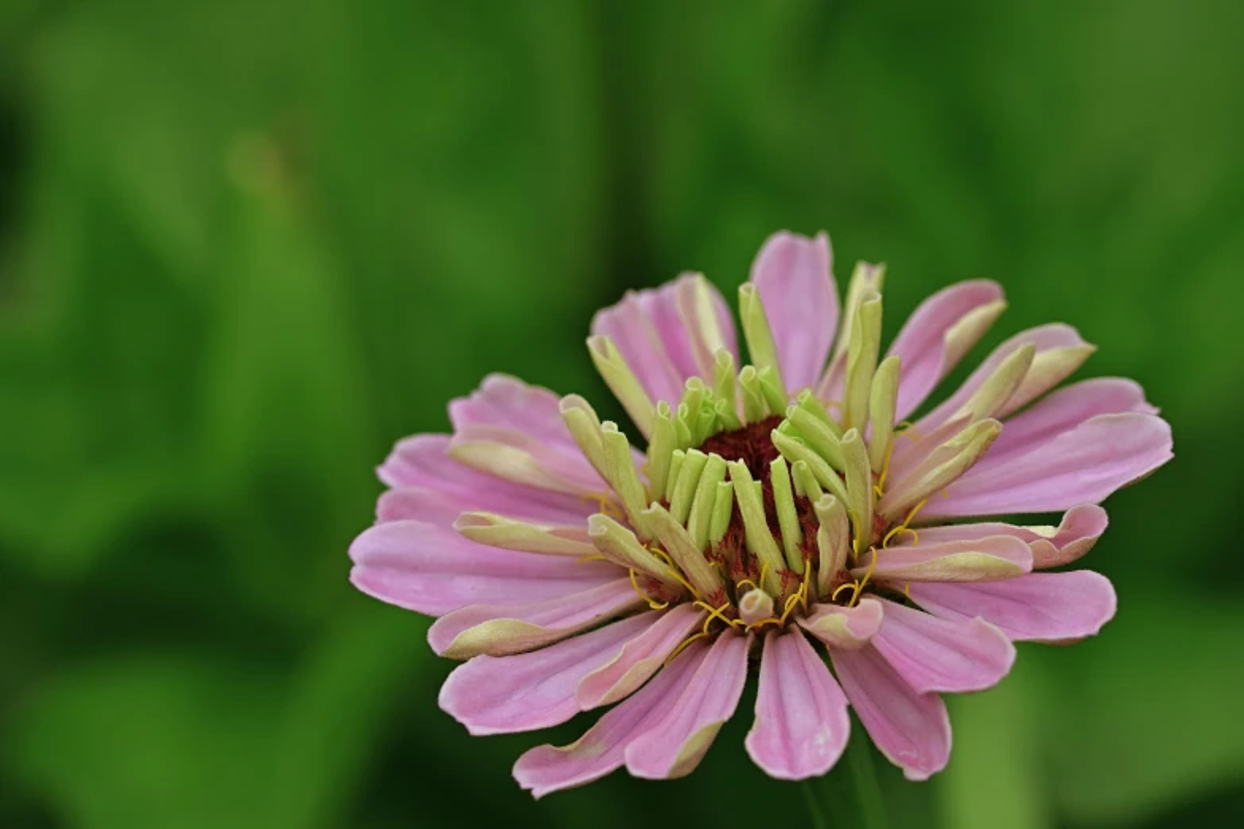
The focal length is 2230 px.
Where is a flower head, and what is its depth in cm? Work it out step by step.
Location: (758, 526)
Endpoints: (364, 589), (1165, 443)
Size in the image = √((1165 - 364)² + (589 - 443)²) = 814 px
Actual size ≈ 6.4 cm
Depth = focal length × actual size / size in the image = 2230 × 6.4 / 814 = 17.5 cm
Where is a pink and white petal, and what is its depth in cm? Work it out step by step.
Location: (461, 569)
Endpoints: (350, 556), (614, 578)
Size in the image = √((614 - 350)² + (578 - 556)²) = 265 px
Actual size ≈ 2.1 cm
Depth = focal length × actual size / size in the image = 2230 × 2.1 / 265 = 17.7 cm
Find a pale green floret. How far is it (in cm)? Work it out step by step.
Location: (861, 361)
Endpoints: (852, 427), (873, 293)
Size in the image = √((873 - 852)² + (427 - 293)²) = 136 px
Actual size ≈ 1.1 cm
Depth = focal length × actual size / size in the image = 2230 × 1.1 / 136 = 18.0 cm
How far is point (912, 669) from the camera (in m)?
0.160
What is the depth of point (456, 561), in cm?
17.9
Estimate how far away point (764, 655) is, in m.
0.169
